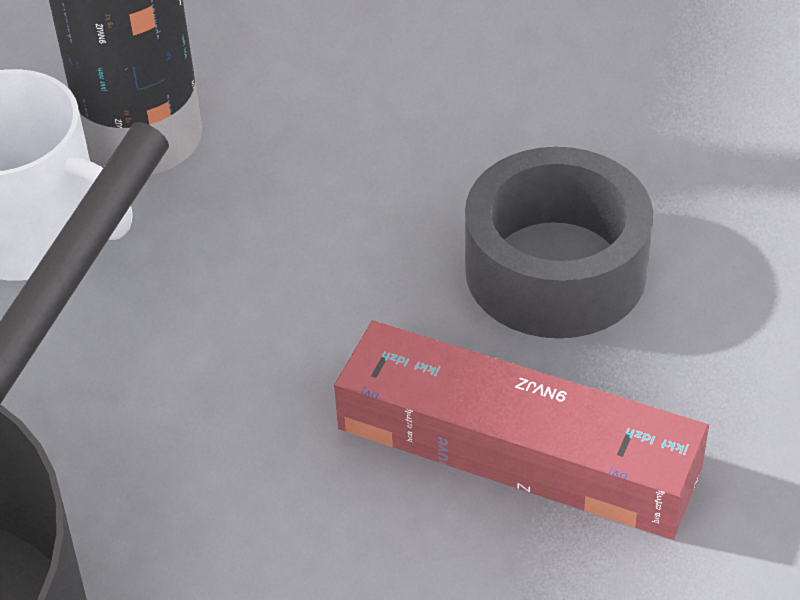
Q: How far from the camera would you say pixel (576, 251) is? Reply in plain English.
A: Estimated at 1031mm.
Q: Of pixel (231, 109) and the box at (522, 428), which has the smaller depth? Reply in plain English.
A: Pretty sure it's the box at (522, 428).
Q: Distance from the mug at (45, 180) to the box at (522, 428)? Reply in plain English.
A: roughly 303mm
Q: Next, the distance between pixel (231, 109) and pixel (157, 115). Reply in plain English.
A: It comes to 79mm.
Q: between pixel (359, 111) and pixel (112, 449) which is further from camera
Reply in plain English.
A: Pixel (359, 111) is the farther one.
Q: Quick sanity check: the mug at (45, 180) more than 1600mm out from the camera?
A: No.
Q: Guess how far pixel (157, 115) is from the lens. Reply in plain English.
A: Looks like 1053mm.
